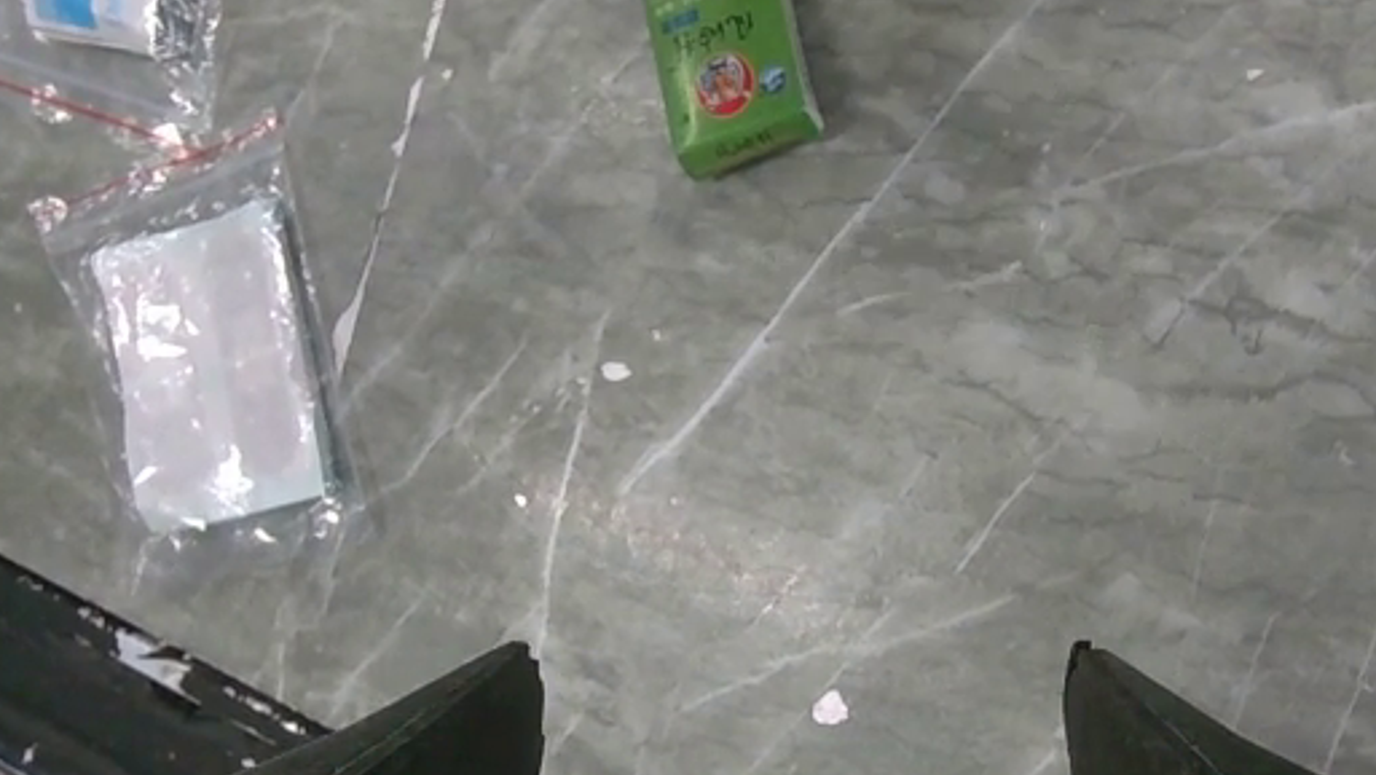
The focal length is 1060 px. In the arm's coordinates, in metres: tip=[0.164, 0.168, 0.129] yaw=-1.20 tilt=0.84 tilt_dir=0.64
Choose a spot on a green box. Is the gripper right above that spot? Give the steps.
Green box: at (725, 36)
Going straight down, the gripper lands at: (962, 576)
Offset right in the picture ≈ -0.053 m
Offset up in the picture ≈ 0.130 m
Picture right, in the arm's axes = (cos(yaw), sin(yaw)) = (cos(-1.20), sin(-1.20)) = (0.362, -0.932)
Picture up, in the arm's axes = (-sin(yaw), cos(yaw)) = (0.932, 0.362)
Move = offset right · picture right + offset up · picture up = -0.053 · (0.362, -0.932) + 0.130 · (0.932, 0.362) = (0.102, 0.096) m
New position = tip + move = (0.164, 0.168) + (0.102, 0.096) = (0.266, 0.264) m
Length of the move = √(0.102² + 0.096²) = 0.140 m
Lined up (within 0.02 m)? 0.140 ≥ 0.02, so no
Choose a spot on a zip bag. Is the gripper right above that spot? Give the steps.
Zip bag: at (205, 355)
Going straight down, the gripper lands at: (962, 576)
Offset right in the picture ≈ -0.223 m
Offset up in the picture ≈ 0.061 m
Picture right, in the arm's axes = (cos(yaw), sin(yaw)) = (cos(-1.20), sin(-1.20)) = (0.362, -0.932)
Picture up, in the arm's axes = (-sin(yaw), cos(yaw)) = (0.932, 0.362)
Move = offset right · picture right + offset up · picture up = -0.223 · (0.362, -0.932) + 0.061 · (0.932, 0.362) = (-0.024, 0.230) m
New position = tip + move = (0.164, 0.168) + (-0.024, 0.230) = (0.140, 0.398) m
Length of the move = √((-0.024)² + 0.230²) = 0.231 m
Lined up (within 0.02 m)? 0.231 ≥ 0.02, so no
